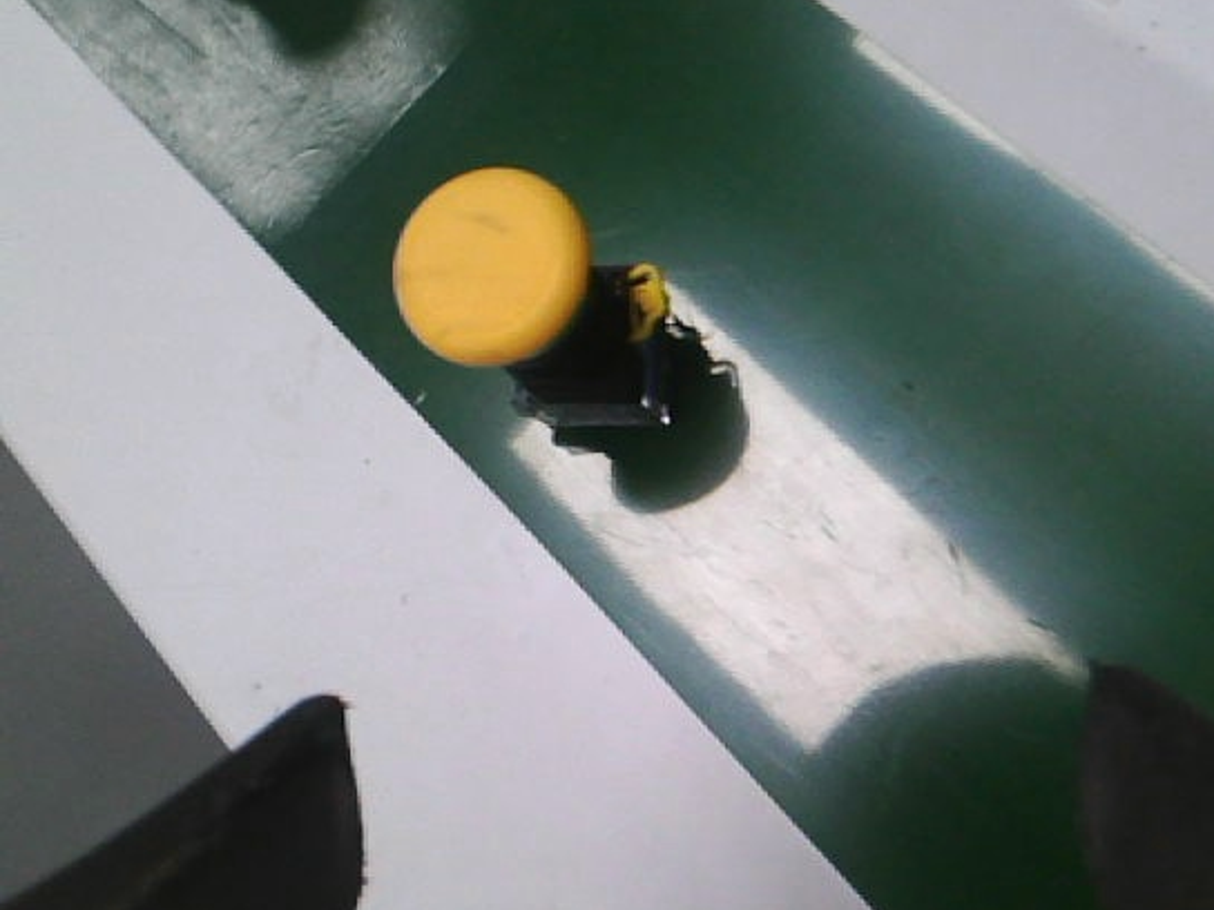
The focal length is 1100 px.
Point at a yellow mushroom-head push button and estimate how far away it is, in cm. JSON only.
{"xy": [498, 286], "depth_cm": 19.9}
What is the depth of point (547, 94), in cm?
29.1
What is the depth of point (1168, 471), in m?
0.233
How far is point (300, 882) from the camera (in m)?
0.099
